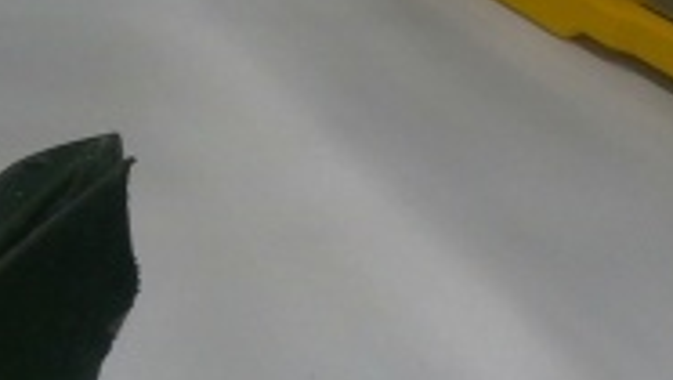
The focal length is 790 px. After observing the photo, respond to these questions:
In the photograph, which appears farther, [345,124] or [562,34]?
[562,34]

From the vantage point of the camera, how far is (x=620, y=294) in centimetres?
22.3

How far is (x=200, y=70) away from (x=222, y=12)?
0.156ft

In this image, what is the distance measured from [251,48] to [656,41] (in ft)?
0.529

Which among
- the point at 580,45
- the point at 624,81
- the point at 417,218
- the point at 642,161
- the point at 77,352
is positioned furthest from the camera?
the point at 580,45

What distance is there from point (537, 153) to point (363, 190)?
6.5 cm

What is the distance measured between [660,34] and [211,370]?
21.1 centimetres

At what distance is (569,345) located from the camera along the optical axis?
20.9 cm

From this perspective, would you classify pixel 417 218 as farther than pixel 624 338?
Yes

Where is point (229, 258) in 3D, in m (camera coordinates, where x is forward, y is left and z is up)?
(0.231, 0.030, -0.019)

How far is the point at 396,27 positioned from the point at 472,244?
0.441ft

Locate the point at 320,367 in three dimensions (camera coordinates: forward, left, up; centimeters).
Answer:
(20.3, 0.4, -4.4)

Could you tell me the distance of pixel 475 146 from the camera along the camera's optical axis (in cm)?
27.4

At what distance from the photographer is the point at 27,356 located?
76 millimetres

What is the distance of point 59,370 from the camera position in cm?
8.2

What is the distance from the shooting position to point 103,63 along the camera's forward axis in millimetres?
308

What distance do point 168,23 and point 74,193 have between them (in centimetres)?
26.3

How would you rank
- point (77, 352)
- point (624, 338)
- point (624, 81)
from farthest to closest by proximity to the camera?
point (624, 81) → point (624, 338) → point (77, 352)

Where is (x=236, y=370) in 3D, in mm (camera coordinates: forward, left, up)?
(202, 24, -45)

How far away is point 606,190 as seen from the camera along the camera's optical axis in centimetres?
25.9

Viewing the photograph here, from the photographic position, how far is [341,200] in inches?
9.89

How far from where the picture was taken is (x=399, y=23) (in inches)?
13.42
